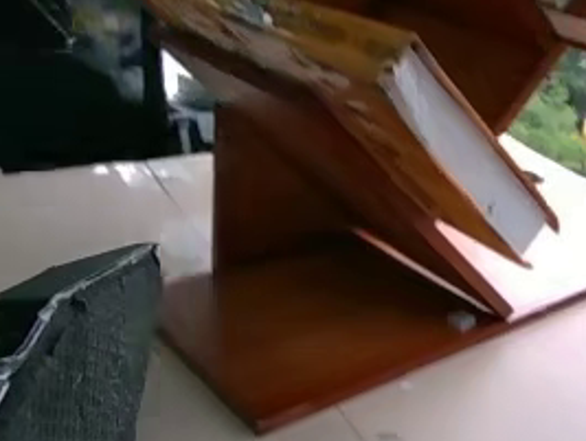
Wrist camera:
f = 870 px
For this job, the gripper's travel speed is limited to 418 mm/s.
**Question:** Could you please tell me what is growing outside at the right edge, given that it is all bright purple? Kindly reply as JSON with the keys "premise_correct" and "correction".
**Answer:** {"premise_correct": false, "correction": "The foliage at the right edge is green, not purple."}

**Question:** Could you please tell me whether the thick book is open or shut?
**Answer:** The book is shut.

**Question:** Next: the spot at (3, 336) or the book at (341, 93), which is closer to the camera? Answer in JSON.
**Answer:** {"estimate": "spot at (3, 336)"}

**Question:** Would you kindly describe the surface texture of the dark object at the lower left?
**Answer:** It has a rough, woven-looking texture with a pale, frayed line along its edge.

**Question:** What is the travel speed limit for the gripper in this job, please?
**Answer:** 418 mm/s

